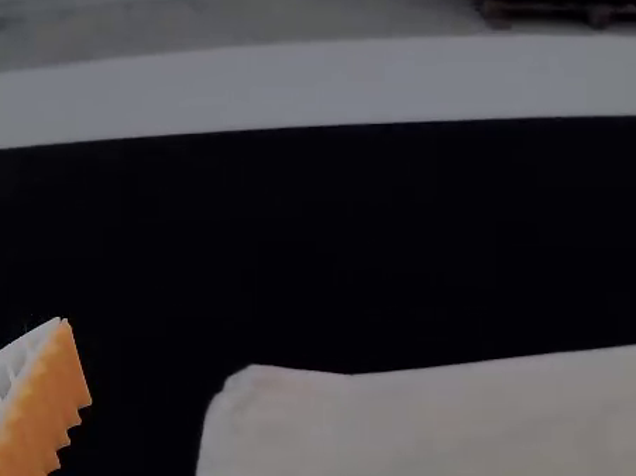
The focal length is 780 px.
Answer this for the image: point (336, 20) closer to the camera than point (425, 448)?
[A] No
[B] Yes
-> A
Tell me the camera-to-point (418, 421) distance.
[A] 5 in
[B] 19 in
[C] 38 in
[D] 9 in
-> B
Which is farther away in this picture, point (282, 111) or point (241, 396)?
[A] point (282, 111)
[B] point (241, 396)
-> A
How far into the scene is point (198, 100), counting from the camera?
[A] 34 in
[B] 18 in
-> A
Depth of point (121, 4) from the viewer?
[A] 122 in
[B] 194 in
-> A
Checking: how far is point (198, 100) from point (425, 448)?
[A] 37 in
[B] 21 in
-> B
